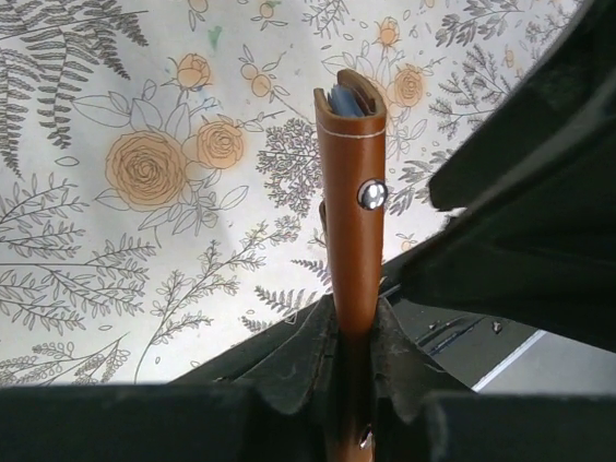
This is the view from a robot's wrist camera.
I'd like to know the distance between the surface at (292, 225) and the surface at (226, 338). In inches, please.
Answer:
3.1 inches
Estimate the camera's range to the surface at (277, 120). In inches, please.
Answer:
11.3 inches
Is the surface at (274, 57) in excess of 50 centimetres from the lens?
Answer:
Nope
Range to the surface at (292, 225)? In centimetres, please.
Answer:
30.0 centimetres
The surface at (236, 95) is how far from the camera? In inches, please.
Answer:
10.7 inches
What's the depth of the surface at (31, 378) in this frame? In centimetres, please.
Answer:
23.7 centimetres
